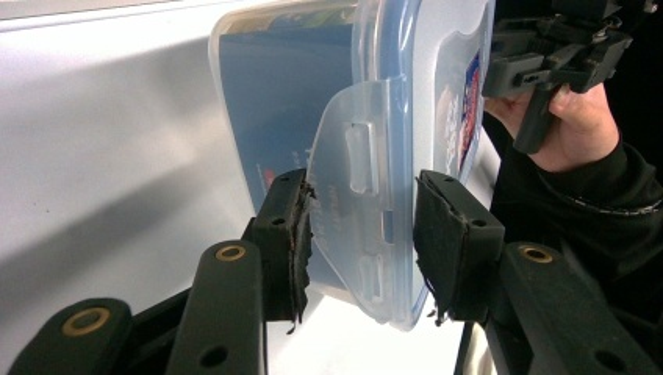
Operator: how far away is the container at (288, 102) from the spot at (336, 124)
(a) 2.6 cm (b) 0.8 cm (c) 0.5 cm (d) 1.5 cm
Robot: a
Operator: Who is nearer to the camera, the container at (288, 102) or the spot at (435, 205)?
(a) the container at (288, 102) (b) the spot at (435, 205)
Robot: b
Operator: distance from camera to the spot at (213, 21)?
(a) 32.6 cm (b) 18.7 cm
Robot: b
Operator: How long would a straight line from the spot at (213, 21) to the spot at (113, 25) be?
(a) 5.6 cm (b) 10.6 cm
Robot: a
